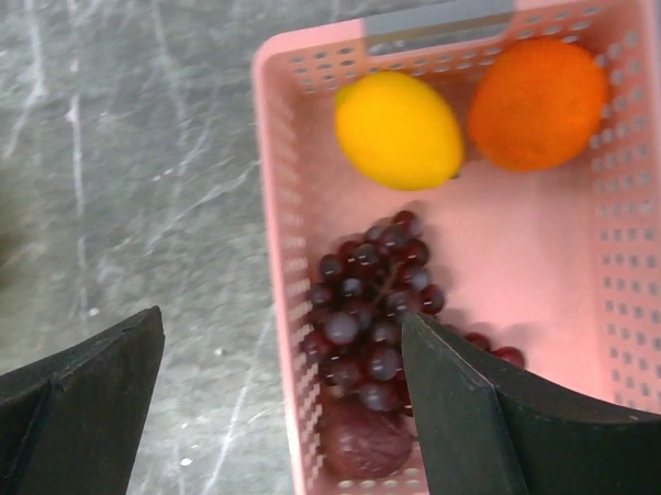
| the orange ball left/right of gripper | Right |
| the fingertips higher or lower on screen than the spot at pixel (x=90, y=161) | Lower |
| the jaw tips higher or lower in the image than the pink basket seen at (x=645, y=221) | Lower |
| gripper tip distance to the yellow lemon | 18 centimeters |
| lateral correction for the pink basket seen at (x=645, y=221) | Right |
